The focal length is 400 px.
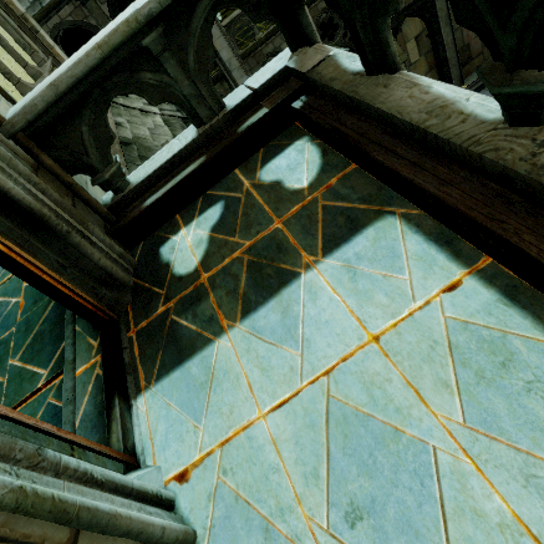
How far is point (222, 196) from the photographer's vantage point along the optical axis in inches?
119

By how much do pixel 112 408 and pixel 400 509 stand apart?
58.8 inches

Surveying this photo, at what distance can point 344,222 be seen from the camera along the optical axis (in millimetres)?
2285

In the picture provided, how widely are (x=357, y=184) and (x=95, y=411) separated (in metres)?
2.08

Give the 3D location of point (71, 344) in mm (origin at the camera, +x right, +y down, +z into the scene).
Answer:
(-1501, 530, 2860)

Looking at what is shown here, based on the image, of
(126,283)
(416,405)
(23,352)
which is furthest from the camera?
(23,352)

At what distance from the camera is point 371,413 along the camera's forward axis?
1660mm

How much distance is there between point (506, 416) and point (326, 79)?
7.06ft

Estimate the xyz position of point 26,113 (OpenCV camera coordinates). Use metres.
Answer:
(-1.64, -1.06, 2.41)

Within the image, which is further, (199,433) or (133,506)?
(199,433)

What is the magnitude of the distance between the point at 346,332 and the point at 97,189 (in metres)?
2.58

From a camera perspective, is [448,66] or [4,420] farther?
[448,66]

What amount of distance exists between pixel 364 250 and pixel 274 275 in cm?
51

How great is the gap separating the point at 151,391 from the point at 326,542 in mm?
1182

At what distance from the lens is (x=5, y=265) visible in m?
2.14

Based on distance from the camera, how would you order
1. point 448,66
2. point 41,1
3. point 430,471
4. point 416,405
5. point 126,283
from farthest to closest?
point 448,66 → point 41,1 → point 126,283 → point 416,405 → point 430,471

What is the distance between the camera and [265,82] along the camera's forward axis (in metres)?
3.02

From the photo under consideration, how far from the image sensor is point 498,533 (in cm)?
132

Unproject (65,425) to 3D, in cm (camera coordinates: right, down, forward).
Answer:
(-129, 94, 241)

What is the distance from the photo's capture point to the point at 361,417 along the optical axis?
5.48 feet

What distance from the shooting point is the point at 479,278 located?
1765 millimetres

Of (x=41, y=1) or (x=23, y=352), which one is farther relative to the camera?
(x=41, y=1)

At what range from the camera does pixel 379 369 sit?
174 centimetres
